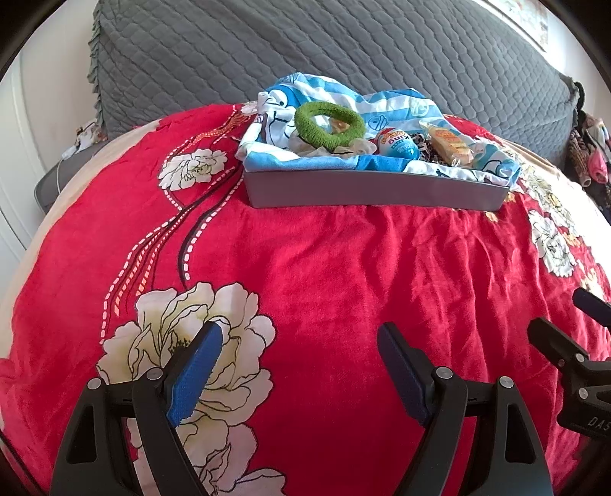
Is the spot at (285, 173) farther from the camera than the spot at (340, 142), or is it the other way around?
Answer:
the spot at (340, 142)
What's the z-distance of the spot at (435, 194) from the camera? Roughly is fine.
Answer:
approx. 205 mm
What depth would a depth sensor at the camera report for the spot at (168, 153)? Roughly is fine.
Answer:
approx. 265 mm
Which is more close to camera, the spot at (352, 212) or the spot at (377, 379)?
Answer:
the spot at (377, 379)
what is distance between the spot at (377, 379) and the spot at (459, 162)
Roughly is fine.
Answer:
approx. 253 mm
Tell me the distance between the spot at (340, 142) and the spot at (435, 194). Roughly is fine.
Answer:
approx. 113 mm
